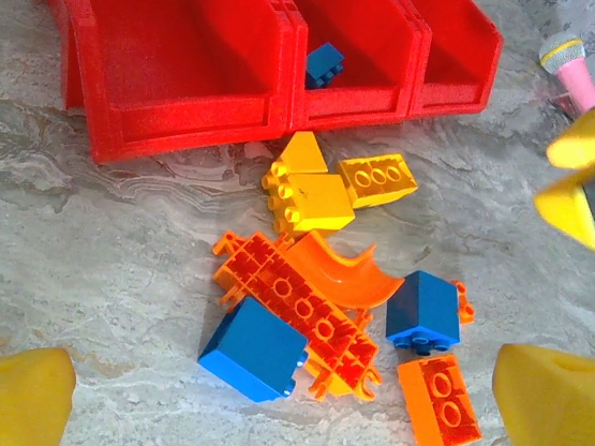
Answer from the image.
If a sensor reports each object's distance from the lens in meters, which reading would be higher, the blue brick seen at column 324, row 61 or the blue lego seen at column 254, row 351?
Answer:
the blue brick
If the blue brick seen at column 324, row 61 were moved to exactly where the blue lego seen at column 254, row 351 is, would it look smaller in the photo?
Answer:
no
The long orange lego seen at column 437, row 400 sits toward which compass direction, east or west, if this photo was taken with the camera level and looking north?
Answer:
east
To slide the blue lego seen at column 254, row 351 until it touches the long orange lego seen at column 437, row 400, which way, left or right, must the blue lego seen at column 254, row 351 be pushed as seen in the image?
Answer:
right
